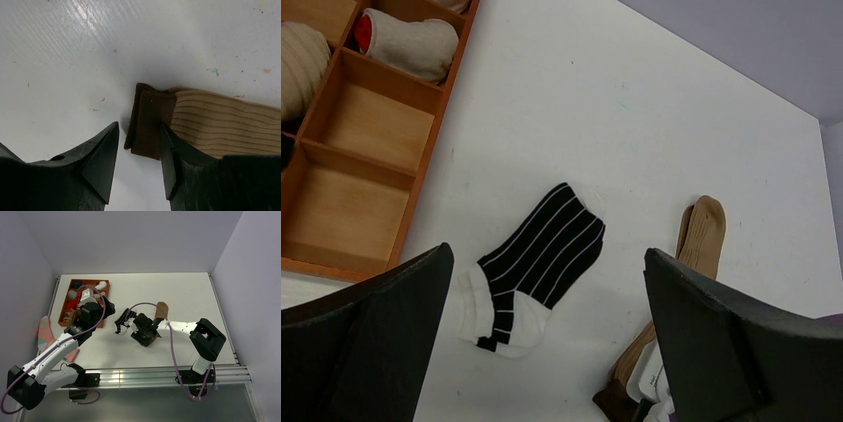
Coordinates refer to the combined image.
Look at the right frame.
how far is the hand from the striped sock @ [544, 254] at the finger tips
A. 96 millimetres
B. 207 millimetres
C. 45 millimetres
B

